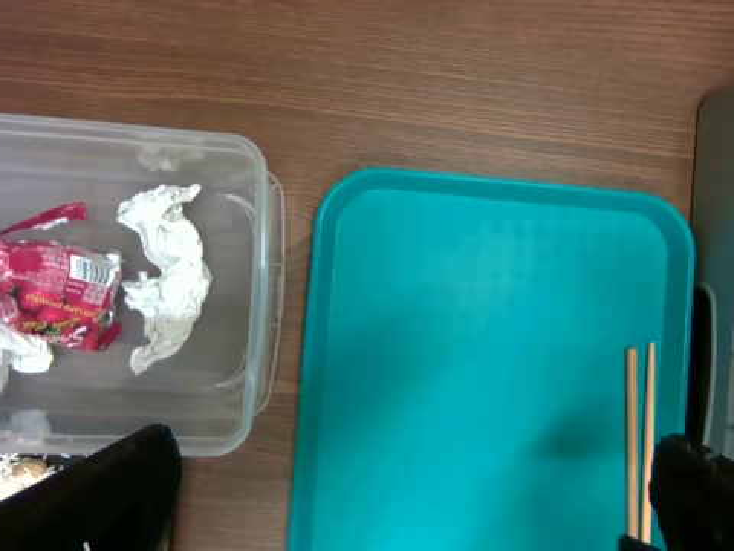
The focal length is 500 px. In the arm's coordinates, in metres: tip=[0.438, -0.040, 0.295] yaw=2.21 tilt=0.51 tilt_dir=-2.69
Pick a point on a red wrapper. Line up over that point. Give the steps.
Red wrapper: pixel (34, 283)
Going straight down, the gripper lands at: (375, 336)
Gap right in the picture ≈ -0.243 m
Gap up in the picture ≈ 0.037 m
Picture right, in the arm's axes = (cos(yaw), sin(yaw)) = (cos(2.21), sin(2.21)) = (-0.597, 0.803)
Picture up, in the arm's axes = (-sin(yaw), cos(yaw)) = (-0.803, -0.597)
Move = gap right × picture right + gap up × picture up = -0.243 × (-0.597, 0.803) + 0.037 × (-0.803, -0.597) = (0.115, -0.217) m
New position = tip + move = (0.438, -0.040) + (0.115, -0.217) = (0.553, -0.257) m
Length of the move = √(0.115² + (-0.217)²) = 0.246 m
Lined up to begin with (within 0.02 m)? 0.246 ≥ 0.02, so no
